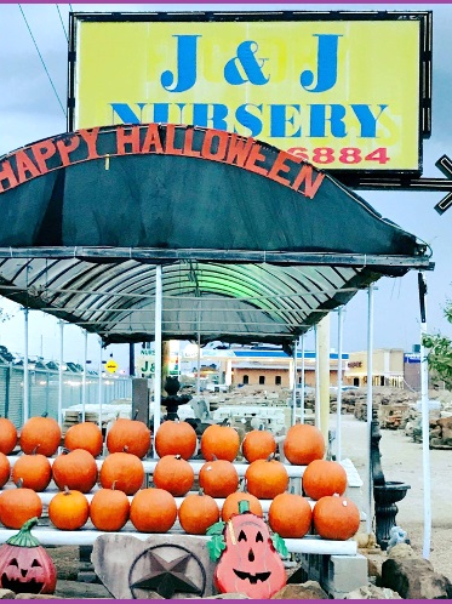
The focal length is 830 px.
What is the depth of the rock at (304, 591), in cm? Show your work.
Opposite edges: (271, 598), (329, 598)
True size ≈ 39.1 cm
Size in the image = 329 - 271 = 58 px
Depth = focal length × true size / size in the image = 830 × 39.1 / 58 = 559.5 cm
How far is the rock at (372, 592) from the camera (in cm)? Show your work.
Opposite edges: (343, 597), (401, 597)
True size ≈ 39.4 cm
Size in the image = 401 - 343 = 58 px
Depth = focal length × true size / size in the image = 830 × 39.4 / 58 = 563.8 cm
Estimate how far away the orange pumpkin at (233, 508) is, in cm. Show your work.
Opposite edges: (221, 509), (262, 509)
True size ≈ 32.3 cm
Size in the image = 262 - 221 = 41 px
Depth = focal length × true size / size in the image = 830 × 32.3 / 41 = 653.9 cm
